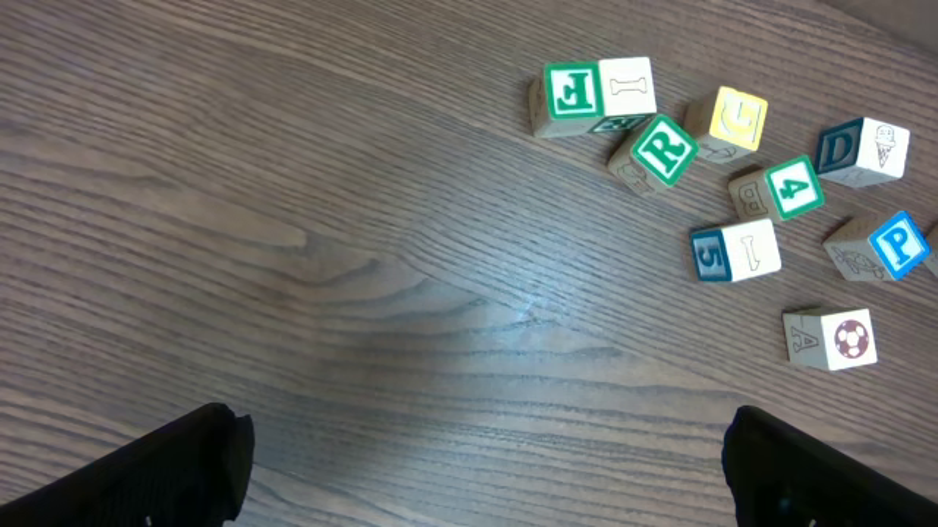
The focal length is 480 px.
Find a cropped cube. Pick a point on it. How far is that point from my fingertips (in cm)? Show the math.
Where the fingertips would meet: at (466, 433), depth ≈ 9.5 cm
Cropped cube: at (865, 145), depth ≈ 26.8 cm
Forward = object depth − fingertip depth = 26.8 − 9.5 = 17.3 cm
Right of the fingertips ≈ 22.5 cm
Down from the fingertips ≈ -10.2 cm
Total distance = √(forward² + right² + down²) = √(17.3² + 22.5² + (-10.2)²) = 30.2 cm
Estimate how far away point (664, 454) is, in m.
0.274
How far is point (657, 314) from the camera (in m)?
0.278
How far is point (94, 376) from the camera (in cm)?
23.5
